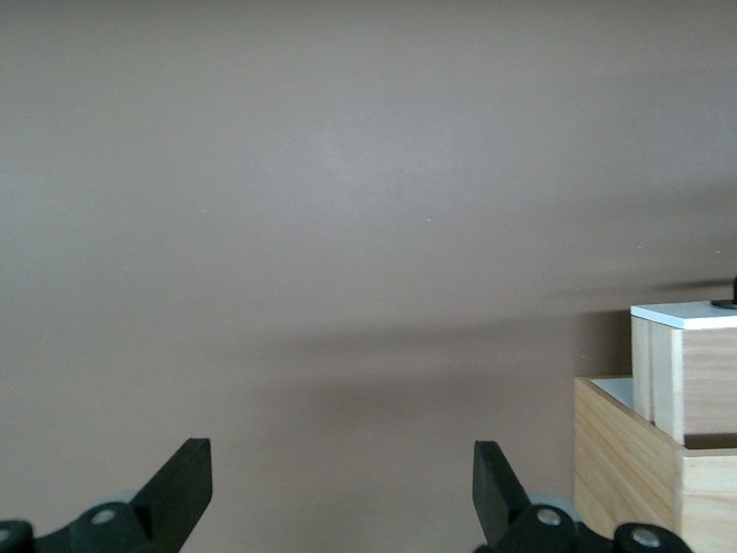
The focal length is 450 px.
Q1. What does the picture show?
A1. Two black gripper fingers are spread apart in front of a plain greyish wall, with light wooden box-like pieces stacked at the lower right.

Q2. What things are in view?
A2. Black gripper fingers, wooden box-like pieces, a plain wall

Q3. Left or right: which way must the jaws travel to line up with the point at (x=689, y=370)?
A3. To bring the tool in line with the point at (x=689, y=370), nudge it right.

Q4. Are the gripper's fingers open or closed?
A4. Open

